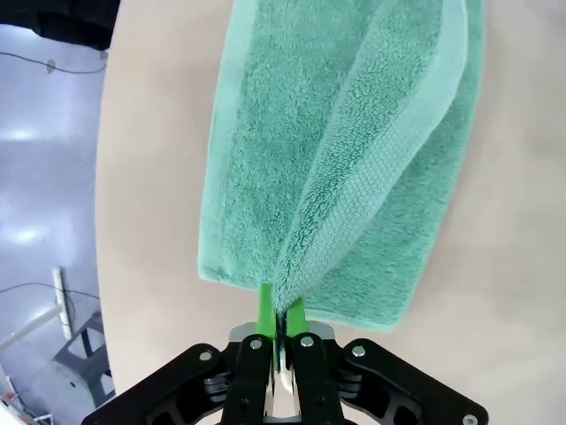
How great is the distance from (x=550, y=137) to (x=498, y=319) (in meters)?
0.152

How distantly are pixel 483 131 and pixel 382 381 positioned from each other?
0.615ft

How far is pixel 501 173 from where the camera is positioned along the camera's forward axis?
19.2 centimetres

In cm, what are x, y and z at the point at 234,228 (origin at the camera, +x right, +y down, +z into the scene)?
(-3.6, 0.8, 24.2)

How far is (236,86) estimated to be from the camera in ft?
0.716

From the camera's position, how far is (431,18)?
0.520ft

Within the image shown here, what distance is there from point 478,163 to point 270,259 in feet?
0.557

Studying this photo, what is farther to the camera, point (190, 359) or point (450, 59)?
point (450, 59)

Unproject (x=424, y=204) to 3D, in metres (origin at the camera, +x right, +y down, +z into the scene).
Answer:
(0.099, -0.009, 0.206)

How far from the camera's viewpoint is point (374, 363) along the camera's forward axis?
93 mm

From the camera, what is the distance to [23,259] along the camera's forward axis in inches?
63.61

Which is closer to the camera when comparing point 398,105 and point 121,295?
point 398,105

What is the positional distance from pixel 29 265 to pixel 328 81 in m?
2.214

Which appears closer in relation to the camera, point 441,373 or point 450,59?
point 450,59

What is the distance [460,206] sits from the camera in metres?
0.205

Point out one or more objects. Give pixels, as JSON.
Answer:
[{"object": "green towel", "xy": [345, 150]}]

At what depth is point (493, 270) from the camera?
0.208 meters

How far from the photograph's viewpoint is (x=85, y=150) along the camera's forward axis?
1310 millimetres
